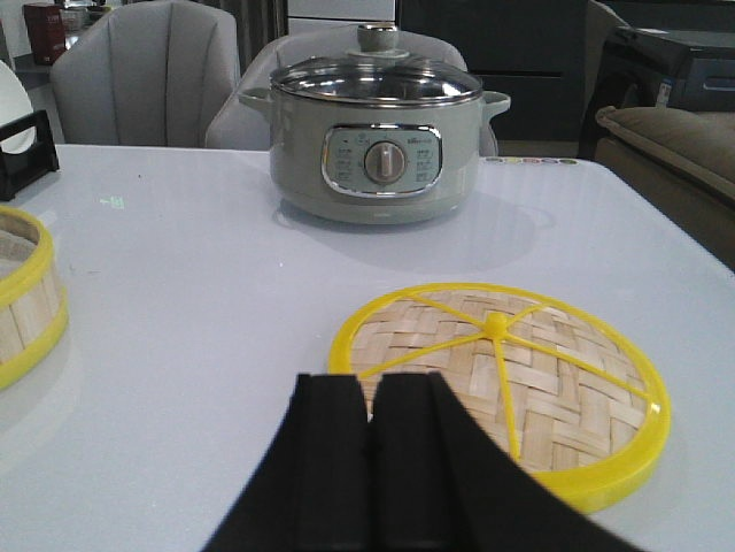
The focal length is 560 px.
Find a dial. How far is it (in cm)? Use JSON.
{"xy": [384, 158], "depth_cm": 54.9}
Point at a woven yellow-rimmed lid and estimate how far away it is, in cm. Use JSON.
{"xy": [563, 391], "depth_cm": 34.2}
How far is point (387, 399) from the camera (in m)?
0.107
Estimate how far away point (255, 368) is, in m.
0.403
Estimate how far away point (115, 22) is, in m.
1.430
